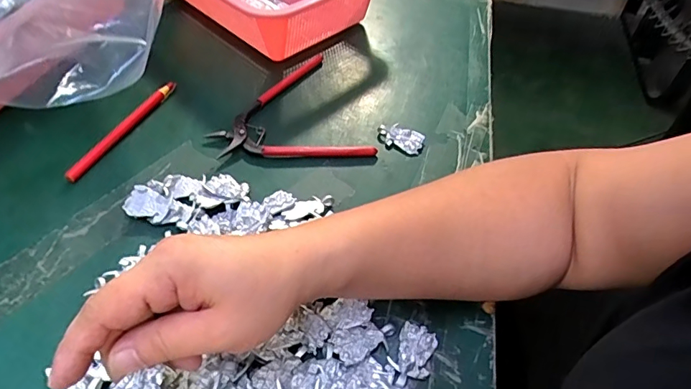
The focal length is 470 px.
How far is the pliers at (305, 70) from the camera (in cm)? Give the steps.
Edges: (219, 154), (377, 154)
Real size across the line of sight: about 15.5 cm
Size in pixels = 377 - 219 = 158 px
Depth = focal length * real size / size in pixels = 470 * 15.5 / 158 = 46.1 cm
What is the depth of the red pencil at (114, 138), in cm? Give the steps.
Edges: (67, 180), (174, 82)
Real size across the line of sight: about 13.2 cm
Size in pixels = sqrt((174 - 67)^2 + (180 - 82)^2) = 145 px
Depth = focal length * real size / size in pixels = 470 * 13.2 / 145 = 42.8 cm
